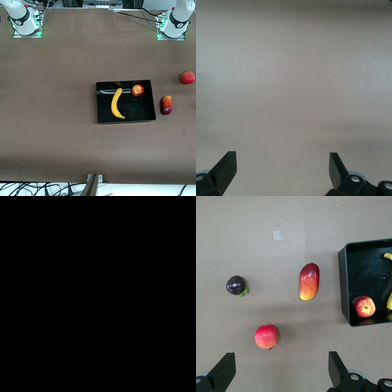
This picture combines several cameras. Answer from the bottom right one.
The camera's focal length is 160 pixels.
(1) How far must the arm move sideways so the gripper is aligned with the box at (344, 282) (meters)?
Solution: It comes to 0.166 m right.
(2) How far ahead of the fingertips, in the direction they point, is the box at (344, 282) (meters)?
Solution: Something like 0.321 m.
